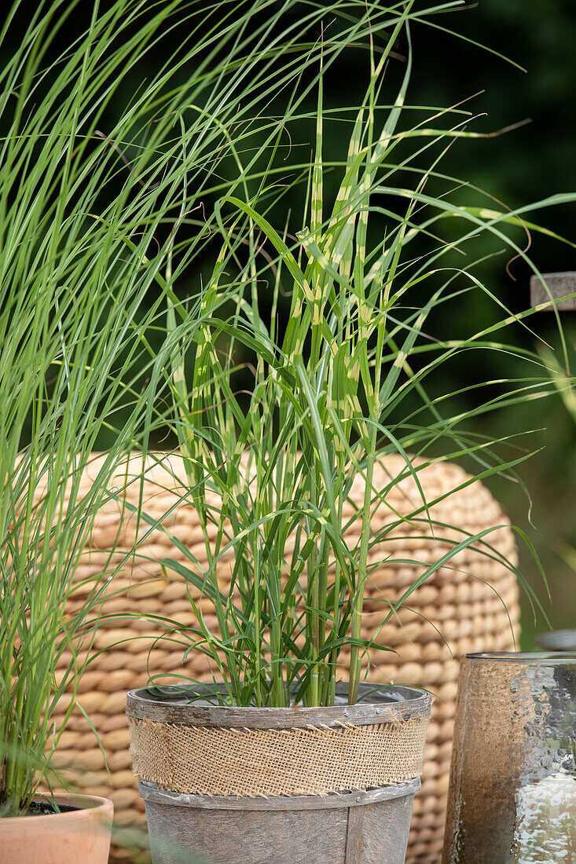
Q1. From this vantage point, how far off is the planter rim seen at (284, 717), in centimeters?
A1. Roughly 83.8 centimeters.

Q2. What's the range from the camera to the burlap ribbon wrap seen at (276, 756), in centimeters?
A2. It's about 83.6 centimeters away.

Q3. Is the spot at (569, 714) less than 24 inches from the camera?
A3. no

